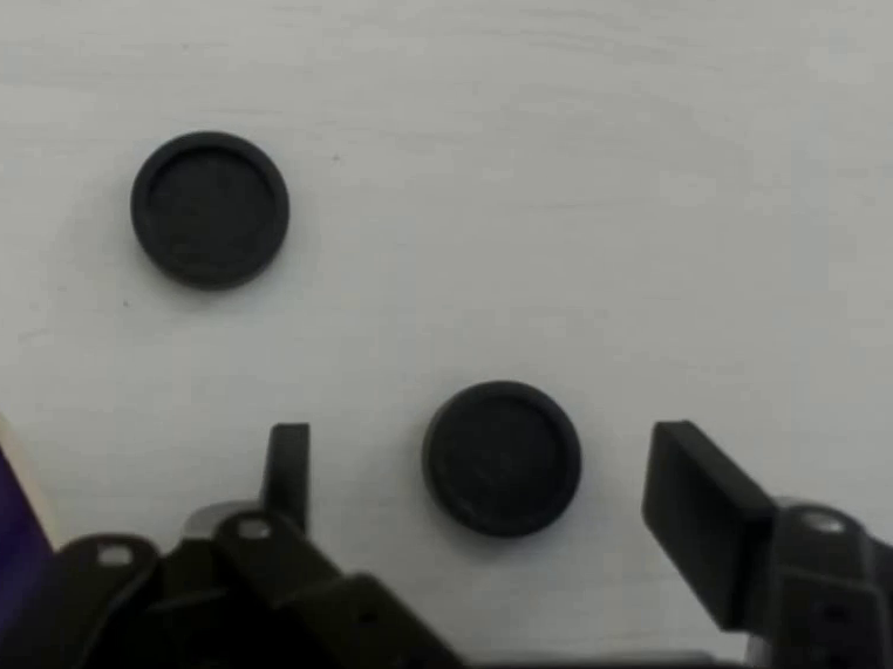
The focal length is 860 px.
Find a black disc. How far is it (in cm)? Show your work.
Position in the image: (210, 205)
Edge pixels: (131, 210), (287, 210)
Span in the image = 287 - 131 = 156 px
Real span ~ 3.0 cm
Depth = focal length * real span / span in the image = 860 * 3.0 / 156 = 16.5 cm
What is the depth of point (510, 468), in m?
0.17
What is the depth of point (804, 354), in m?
0.18
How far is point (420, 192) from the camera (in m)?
0.18
